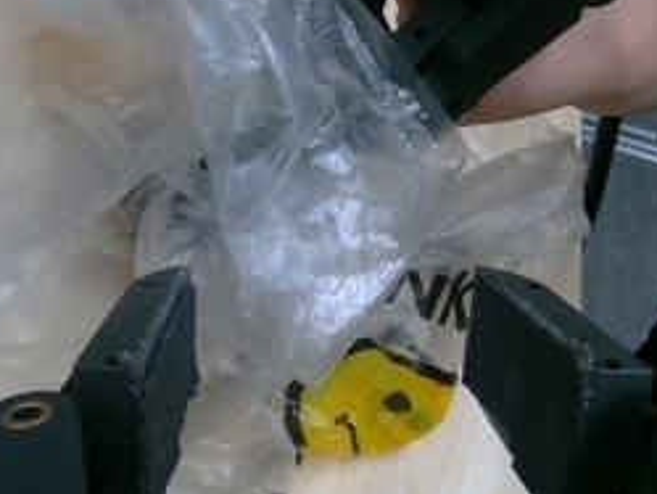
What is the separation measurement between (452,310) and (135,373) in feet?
0.70

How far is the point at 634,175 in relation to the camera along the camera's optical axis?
1.27 meters

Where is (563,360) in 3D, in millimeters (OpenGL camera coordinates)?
(31, -15, -77)

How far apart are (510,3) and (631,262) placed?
3.779ft

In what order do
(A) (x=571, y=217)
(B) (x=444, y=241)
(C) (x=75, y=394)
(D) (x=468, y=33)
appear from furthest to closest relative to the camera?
(A) (x=571, y=217) → (B) (x=444, y=241) → (D) (x=468, y=33) → (C) (x=75, y=394)

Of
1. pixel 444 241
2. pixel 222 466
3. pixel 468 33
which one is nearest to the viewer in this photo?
pixel 468 33

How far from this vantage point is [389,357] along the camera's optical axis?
0.24m

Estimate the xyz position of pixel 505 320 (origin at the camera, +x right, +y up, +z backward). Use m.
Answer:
(0.028, -0.012, -0.093)

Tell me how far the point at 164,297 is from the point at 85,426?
0.03 meters

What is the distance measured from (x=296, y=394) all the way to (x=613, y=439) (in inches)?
5.81

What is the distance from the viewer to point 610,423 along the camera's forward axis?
0.07m

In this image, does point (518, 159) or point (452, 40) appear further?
point (518, 159)

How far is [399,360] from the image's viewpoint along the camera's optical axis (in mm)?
237

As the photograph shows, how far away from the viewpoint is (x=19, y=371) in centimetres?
23.1

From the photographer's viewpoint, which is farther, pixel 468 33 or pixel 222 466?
pixel 222 466

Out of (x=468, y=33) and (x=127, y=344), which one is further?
(x=468, y=33)

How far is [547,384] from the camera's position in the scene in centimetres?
8.1

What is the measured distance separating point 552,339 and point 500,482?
0.635 feet

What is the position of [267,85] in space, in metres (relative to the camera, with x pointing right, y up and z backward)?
(-0.015, 0.039, -0.141)

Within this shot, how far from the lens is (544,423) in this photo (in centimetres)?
8.1

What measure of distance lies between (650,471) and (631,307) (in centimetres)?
113.9

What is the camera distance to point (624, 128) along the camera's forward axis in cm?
132.5

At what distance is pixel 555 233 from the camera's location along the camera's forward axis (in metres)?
0.28
